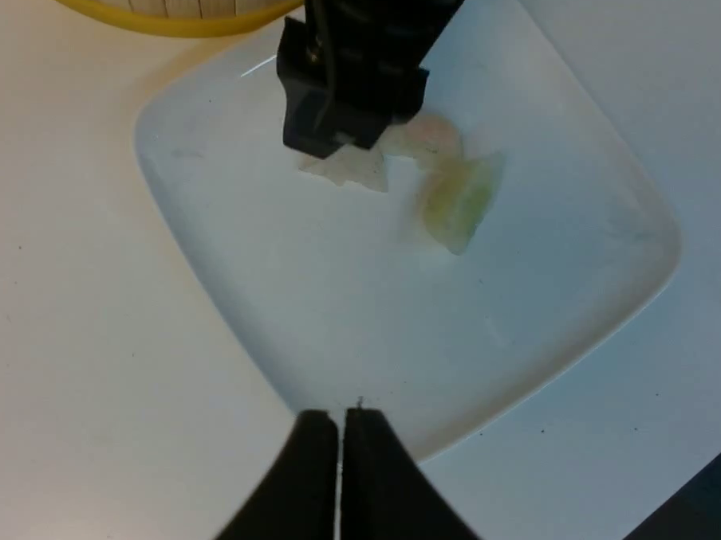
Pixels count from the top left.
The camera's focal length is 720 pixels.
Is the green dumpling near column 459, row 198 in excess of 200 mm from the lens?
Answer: yes
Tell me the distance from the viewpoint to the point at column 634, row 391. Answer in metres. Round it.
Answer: 0.39 m
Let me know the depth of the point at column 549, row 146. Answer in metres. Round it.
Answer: 0.41 m
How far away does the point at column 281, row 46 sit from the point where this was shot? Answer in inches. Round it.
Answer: 10 in
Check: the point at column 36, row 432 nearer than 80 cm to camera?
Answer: yes
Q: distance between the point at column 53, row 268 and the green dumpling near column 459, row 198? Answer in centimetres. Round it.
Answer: 21 cm
